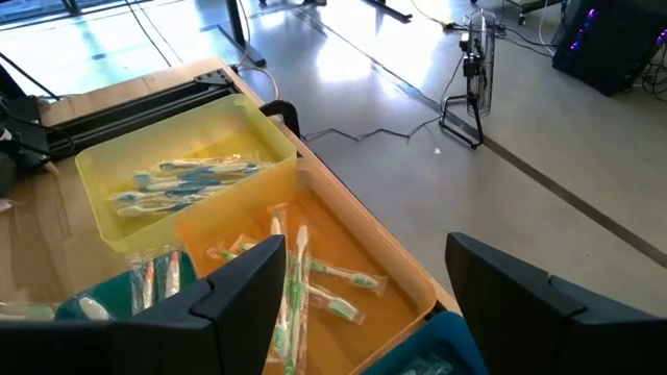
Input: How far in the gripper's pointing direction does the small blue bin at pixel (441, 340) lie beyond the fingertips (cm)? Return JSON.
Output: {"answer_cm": 16.3}
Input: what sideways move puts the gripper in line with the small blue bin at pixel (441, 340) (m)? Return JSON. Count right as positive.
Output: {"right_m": 0.089}
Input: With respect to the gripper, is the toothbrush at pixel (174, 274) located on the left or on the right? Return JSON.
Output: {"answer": "left"}
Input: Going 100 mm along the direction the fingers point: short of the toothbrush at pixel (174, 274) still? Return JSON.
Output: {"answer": true}
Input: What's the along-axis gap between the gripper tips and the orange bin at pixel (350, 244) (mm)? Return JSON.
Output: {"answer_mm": 283}
